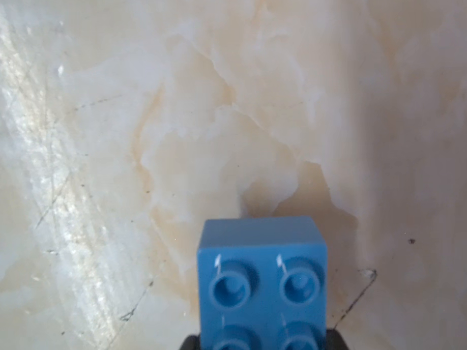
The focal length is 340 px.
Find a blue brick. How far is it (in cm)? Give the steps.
Location: (261, 258)
Opposite edges: (201, 346), (323, 346)
Apparent size = 323 − 201 = 122 px
Real size ≈ 3.0 cm
Distance = focal length × real size ÷ apparent size = 340 × 3.0 ÷ 122 = 8.4 cm
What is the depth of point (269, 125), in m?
0.119
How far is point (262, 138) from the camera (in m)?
0.120
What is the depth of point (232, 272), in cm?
7.9
